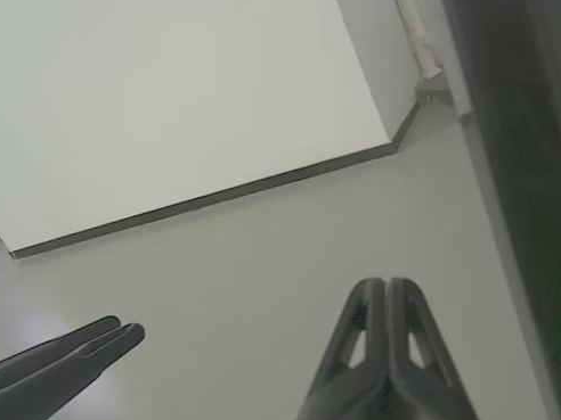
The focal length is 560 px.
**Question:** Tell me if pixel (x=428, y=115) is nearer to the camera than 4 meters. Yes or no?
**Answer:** Yes

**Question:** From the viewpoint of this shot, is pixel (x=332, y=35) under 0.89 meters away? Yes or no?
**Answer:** No

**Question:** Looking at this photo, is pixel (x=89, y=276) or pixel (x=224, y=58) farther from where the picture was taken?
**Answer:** Pixel (x=89, y=276)

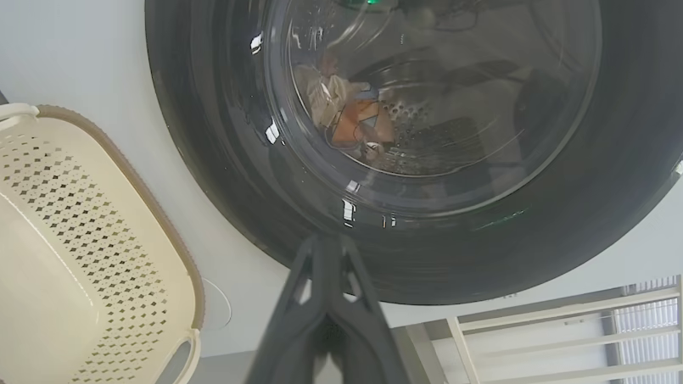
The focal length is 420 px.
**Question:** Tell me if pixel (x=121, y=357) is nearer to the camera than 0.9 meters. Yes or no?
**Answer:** Yes

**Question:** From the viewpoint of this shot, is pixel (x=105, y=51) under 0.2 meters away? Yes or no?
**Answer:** No

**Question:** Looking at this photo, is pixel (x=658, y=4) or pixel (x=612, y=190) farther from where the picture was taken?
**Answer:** Pixel (x=612, y=190)

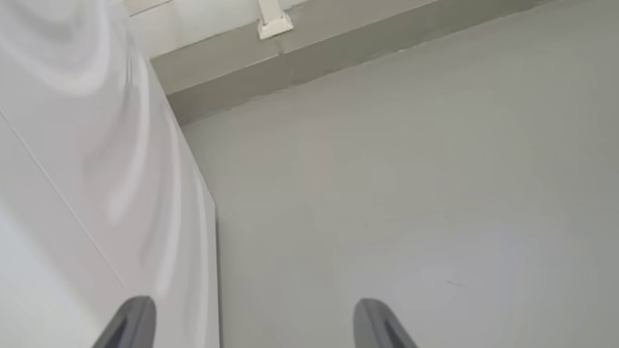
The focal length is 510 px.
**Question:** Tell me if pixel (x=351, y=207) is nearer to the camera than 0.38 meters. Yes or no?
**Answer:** No

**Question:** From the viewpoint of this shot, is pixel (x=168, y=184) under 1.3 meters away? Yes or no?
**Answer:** Yes

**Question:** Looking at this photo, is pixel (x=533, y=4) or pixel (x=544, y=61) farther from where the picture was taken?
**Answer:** Pixel (x=533, y=4)

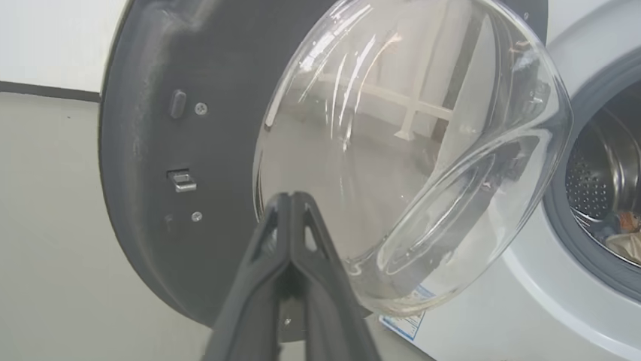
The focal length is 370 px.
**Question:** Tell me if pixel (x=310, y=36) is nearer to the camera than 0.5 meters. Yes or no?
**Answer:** Yes

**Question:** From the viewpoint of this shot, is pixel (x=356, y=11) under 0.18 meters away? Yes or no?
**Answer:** No

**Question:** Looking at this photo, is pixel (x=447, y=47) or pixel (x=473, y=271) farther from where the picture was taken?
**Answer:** Pixel (x=473, y=271)

